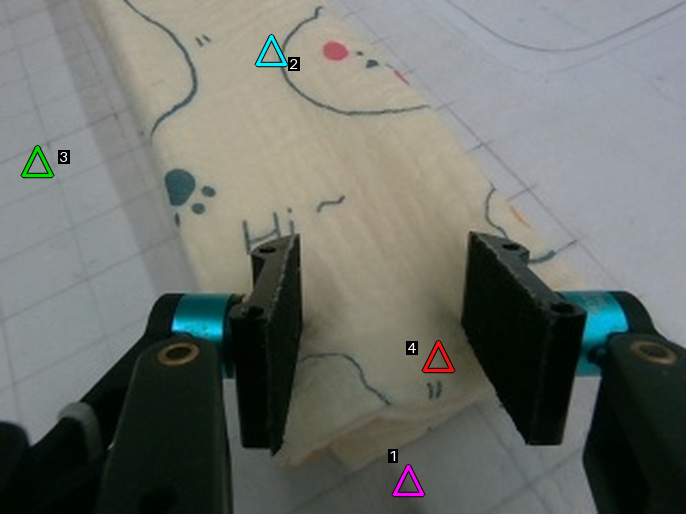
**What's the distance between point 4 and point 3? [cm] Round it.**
14

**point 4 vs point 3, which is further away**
point 3

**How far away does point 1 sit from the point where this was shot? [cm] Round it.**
10

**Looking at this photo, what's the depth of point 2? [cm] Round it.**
15

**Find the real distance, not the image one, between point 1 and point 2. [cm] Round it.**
13

